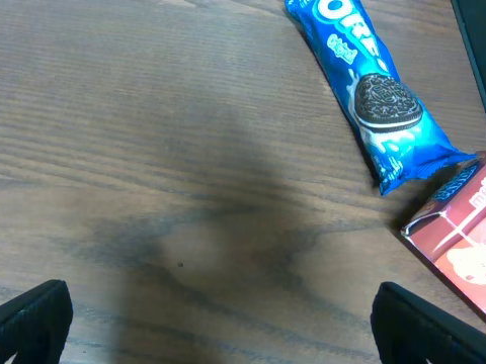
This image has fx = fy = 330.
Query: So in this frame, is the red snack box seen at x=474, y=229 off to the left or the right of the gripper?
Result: Right.
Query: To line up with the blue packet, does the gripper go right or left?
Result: Right.
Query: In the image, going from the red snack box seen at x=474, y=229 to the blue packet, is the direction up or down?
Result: Up.
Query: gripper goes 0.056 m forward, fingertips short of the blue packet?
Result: Yes.
